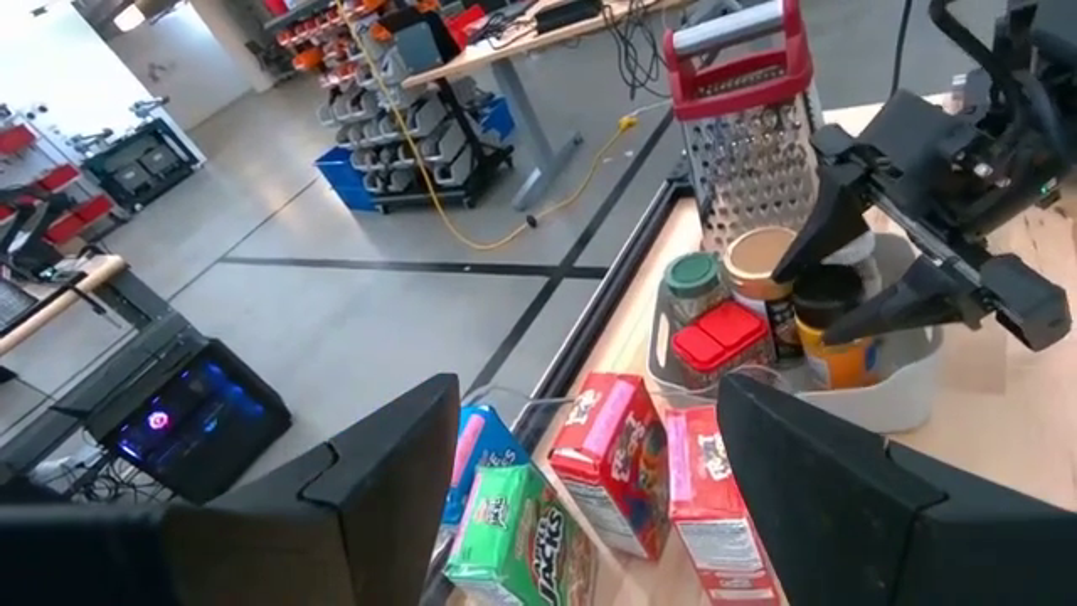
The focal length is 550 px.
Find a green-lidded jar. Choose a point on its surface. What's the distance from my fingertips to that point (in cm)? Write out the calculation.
Where the fingertips would meet: at (593, 403), depth ≈ 11.0 cm
Green-lidded jar: at (694, 271), depth ≈ 44.0 cm
Ahead = object depth - fingertip depth = 44.0 - 11.0 = 33.0 cm
Right of the fingertips ≈ 11.2 cm
Down from the fingertips ≈ -4.9 cm
Distance = √(ahead² + right² + down²) = √(33.0² + 11.2² + (-4.9)²) = 35.2 cm
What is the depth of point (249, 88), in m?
6.425
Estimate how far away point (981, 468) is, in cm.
35.0
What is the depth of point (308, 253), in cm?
385.7
